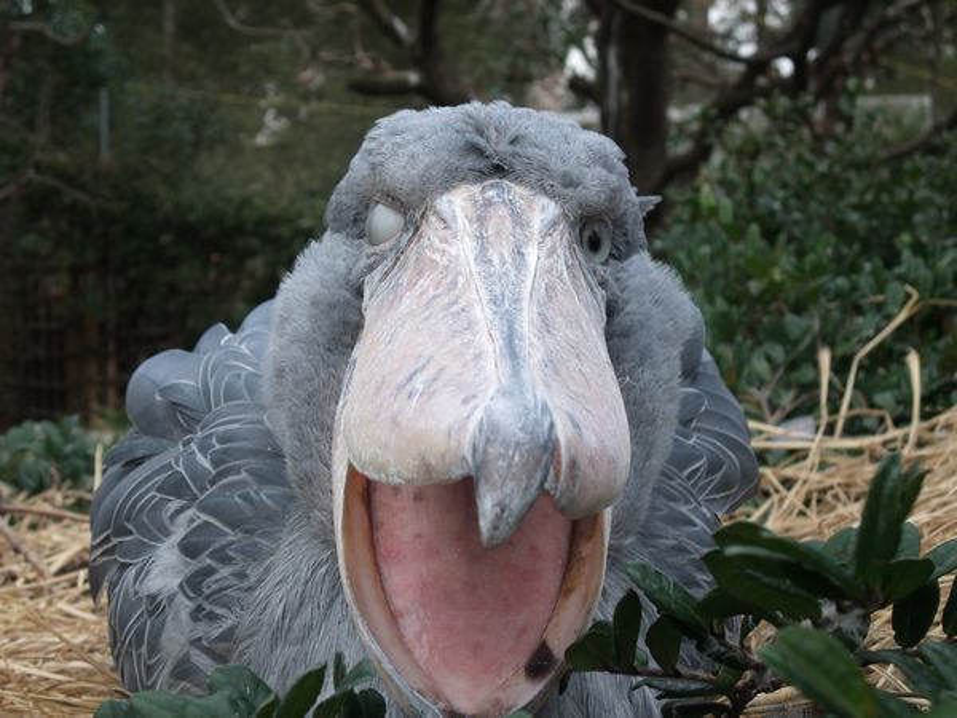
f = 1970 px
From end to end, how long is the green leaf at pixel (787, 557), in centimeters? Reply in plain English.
The longest side of the green leaf at pixel (787, 557) is approximately 6.0 centimetres.
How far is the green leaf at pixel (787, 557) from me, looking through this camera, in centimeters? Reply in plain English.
The camera sees the green leaf at pixel (787, 557) at a depth of 78.6 centimetres.
